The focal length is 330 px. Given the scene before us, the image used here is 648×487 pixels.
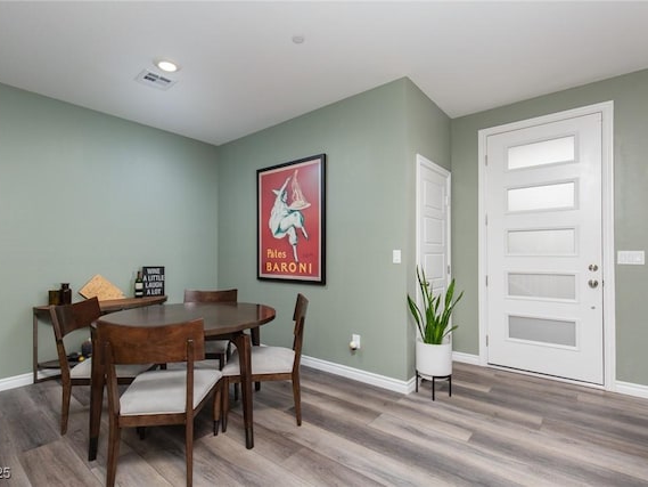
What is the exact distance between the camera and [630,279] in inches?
112

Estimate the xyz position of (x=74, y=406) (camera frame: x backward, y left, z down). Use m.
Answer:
(-2.42, 1.87, 1.22)

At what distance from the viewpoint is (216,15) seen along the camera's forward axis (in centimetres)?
206

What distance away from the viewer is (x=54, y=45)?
2287 mm

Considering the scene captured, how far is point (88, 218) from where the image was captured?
329 centimetres

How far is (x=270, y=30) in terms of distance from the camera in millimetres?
2208

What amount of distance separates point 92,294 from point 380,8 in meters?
3.50

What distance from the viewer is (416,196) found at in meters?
2.98

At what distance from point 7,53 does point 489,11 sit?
3.36 m

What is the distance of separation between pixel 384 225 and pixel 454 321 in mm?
1553

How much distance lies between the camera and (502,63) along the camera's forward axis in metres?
2.67

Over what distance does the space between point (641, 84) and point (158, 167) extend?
469cm

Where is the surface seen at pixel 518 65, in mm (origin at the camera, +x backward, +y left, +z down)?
(-2706, -1538, -1409)

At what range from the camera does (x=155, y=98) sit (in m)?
3.12

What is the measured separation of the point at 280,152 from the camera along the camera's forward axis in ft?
12.4

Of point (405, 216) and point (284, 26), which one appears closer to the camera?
point (284, 26)

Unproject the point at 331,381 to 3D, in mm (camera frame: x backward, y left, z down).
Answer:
(-3027, -67, 1250)

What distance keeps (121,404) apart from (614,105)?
4169 mm

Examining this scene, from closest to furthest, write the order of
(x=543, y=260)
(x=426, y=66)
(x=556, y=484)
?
1. (x=556, y=484)
2. (x=426, y=66)
3. (x=543, y=260)

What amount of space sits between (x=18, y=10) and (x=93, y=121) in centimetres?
147

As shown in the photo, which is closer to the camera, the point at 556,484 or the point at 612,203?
the point at 556,484

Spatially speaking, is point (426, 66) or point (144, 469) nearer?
point (144, 469)

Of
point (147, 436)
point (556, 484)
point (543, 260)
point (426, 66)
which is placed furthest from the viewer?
point (543, 260)
